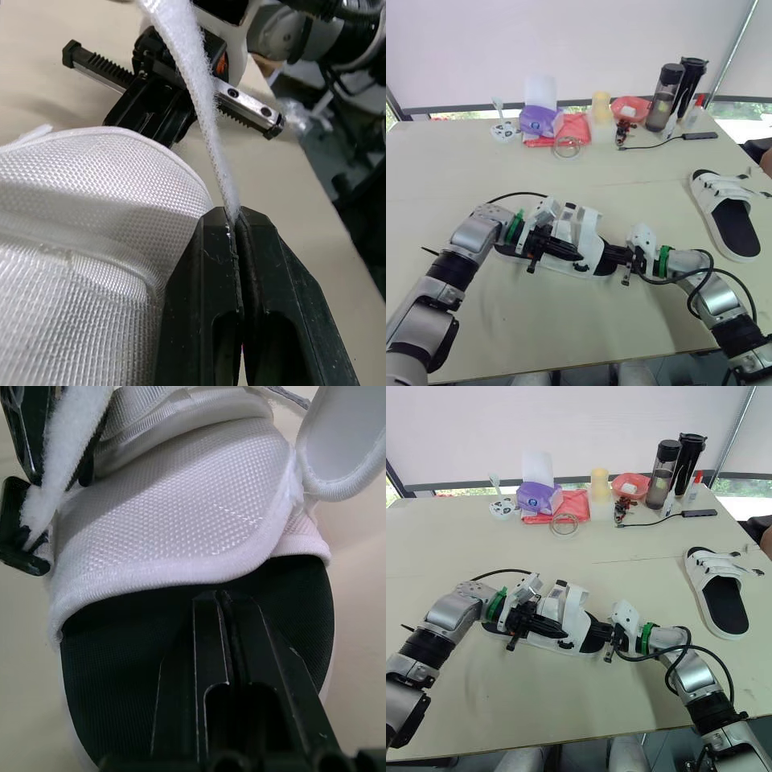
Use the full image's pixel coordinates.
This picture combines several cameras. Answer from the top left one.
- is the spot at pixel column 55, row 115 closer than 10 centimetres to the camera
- No
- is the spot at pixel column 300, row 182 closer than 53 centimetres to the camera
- Yes
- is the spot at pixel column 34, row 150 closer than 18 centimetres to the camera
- Yes
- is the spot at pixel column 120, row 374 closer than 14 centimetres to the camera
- Yes
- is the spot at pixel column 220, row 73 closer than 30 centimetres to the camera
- Yes
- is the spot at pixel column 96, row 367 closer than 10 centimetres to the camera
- Yes
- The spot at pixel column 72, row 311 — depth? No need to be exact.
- The camera is 7 centimetres from the spot at pixel column 72, row 311.
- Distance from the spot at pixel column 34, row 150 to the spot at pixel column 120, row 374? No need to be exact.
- About 6 centimetres apart.
